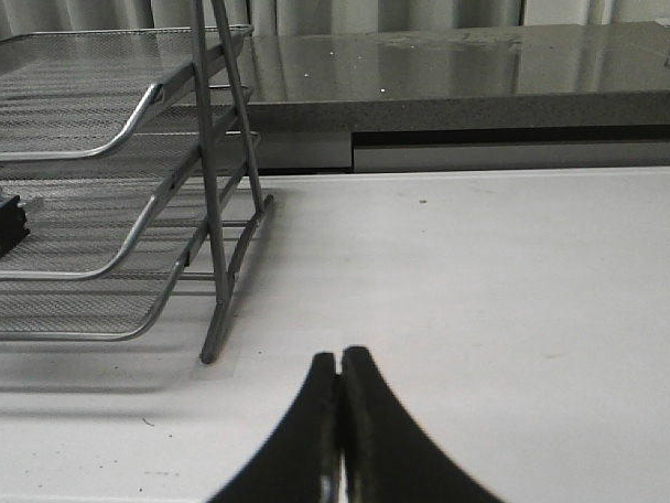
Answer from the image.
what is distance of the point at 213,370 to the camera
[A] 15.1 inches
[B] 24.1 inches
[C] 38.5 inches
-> [A]
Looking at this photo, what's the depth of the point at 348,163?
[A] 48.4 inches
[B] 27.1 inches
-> [B]
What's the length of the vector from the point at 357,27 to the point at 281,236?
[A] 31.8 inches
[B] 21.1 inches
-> [A]
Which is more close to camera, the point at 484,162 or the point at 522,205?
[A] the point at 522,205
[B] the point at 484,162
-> [A]
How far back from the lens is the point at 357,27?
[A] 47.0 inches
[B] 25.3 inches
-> [A]
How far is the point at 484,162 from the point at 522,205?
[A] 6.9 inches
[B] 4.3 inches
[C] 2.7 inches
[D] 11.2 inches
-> [B]
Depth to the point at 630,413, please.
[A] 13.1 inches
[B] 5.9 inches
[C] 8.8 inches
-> [A]
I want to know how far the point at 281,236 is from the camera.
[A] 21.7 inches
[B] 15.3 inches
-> [A]
